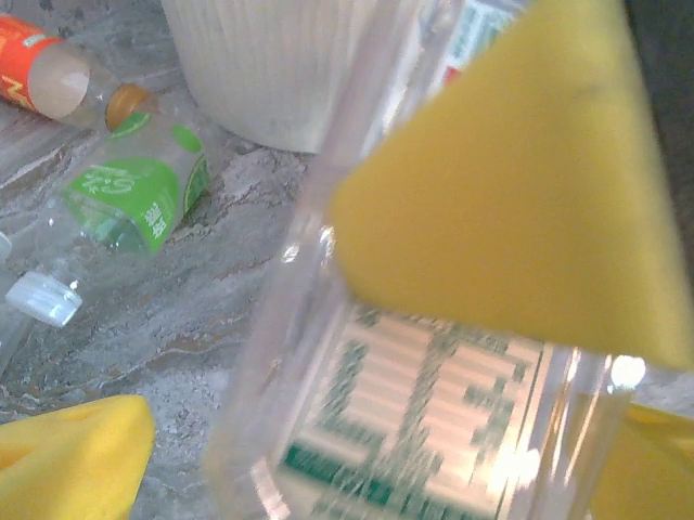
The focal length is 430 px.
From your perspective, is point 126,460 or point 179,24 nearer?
point 126,460

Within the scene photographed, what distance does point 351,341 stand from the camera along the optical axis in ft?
0.197

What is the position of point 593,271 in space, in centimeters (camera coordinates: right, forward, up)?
(2.1, 3.6, -0.1)

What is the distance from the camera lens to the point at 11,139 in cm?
32.3

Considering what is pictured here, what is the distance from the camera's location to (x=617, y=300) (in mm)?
36

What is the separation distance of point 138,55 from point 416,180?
1.443 feet

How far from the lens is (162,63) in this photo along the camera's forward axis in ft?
1.280

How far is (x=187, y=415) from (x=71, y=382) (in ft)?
0.228

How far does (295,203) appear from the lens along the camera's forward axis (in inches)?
12.88

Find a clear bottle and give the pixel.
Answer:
(423, 423)

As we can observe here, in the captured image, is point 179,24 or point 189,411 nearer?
point 189,411

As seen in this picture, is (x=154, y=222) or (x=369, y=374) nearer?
(x=369, y=374)

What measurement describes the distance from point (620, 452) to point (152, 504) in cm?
22.5

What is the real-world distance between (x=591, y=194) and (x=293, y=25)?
0.257 meters

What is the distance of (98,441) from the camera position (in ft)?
0.245

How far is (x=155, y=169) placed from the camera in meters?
0.256

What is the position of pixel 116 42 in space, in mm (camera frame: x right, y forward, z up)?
(-223, 397, 206)

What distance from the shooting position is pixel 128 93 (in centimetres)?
30.5
